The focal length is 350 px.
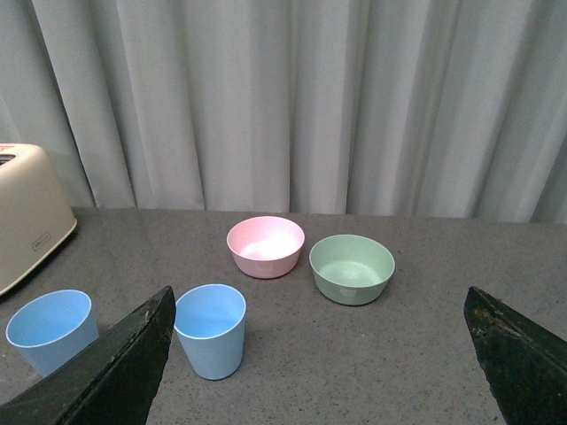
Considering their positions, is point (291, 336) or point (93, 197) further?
point (93, 197)

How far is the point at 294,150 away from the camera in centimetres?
67.1

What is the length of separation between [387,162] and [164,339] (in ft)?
2.064

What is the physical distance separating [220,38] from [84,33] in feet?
0.683

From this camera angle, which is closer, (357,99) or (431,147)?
(357,99)

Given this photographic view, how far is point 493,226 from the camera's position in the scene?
662mm

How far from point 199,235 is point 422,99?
1.498ft

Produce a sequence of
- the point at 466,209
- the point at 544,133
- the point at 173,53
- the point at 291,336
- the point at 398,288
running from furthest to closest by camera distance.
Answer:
the point at 466,209 → the point at 544,133 → the point at 173,53 → the point at 398,288 → the point at 291,336

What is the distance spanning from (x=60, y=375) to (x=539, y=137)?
749mm

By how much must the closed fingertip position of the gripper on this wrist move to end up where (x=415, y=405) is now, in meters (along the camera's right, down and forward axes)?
(0.127, 0.172, 0.259)

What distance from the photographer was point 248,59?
554mm

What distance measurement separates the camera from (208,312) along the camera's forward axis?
0.413m

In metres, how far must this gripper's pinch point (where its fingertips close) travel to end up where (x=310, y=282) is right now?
0.431

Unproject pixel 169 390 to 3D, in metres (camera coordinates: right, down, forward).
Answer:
(-0.123, 0.187, 0.376)

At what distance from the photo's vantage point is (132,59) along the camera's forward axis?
0.541 m

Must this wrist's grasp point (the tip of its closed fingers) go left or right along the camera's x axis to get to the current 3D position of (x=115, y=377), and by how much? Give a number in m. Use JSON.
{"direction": "left", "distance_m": 0.042}

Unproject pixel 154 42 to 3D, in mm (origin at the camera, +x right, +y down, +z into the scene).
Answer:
(-198, -266, 536)

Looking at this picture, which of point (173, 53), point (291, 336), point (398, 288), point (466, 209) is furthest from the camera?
point (466, 209)

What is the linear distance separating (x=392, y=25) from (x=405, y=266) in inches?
15.11

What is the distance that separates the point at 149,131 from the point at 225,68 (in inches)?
6.76

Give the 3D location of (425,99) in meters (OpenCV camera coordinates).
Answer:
(0.248, -0.206, 0.615)

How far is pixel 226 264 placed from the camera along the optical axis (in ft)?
1.849

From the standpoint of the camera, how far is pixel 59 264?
56.5cm

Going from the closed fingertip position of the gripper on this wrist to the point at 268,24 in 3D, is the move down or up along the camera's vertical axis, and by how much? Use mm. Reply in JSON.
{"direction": "up", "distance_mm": 316}

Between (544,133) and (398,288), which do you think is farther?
(544,133)

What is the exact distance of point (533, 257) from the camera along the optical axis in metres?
0.578

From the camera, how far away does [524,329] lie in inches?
3.10
